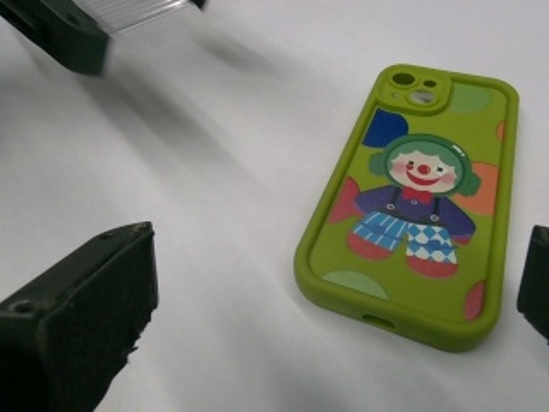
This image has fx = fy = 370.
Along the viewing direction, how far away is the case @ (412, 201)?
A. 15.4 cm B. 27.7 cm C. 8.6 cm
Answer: A
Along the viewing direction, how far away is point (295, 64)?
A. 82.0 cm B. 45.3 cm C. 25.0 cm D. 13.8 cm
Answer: C
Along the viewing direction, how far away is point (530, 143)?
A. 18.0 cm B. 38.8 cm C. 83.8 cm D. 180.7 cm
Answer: A
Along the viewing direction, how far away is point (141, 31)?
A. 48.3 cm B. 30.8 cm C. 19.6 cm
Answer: B
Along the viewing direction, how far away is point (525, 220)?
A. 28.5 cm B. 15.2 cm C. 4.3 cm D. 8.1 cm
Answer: B
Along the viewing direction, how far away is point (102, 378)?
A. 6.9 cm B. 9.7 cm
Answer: A
